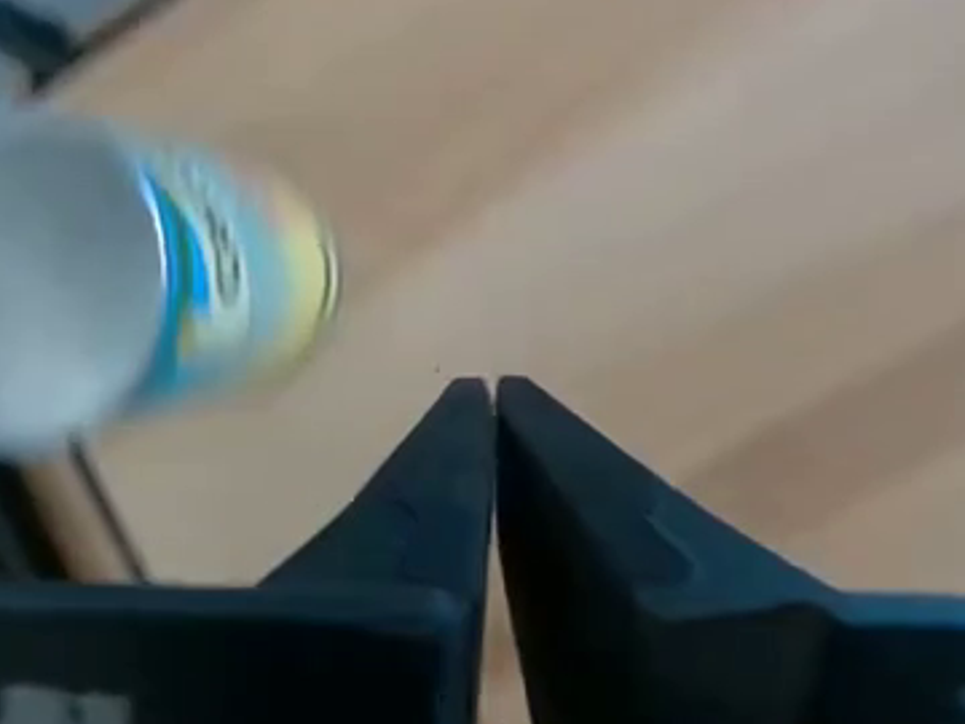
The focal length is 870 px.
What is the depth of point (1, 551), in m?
0.309
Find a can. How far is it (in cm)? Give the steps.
Position in the image: (89, 282)
Endpoints: (33, 103), (148, 412)
Apparent size = √((148 - 33)² + (412 - 103)²) = 330 px
Physical size ≈ 6.6 cm
Distance = focal length · physical size / apparent size = 870 · 6.6 / 330 = 17.4 cm
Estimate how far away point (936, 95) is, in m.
0.218
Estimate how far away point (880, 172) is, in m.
0.222
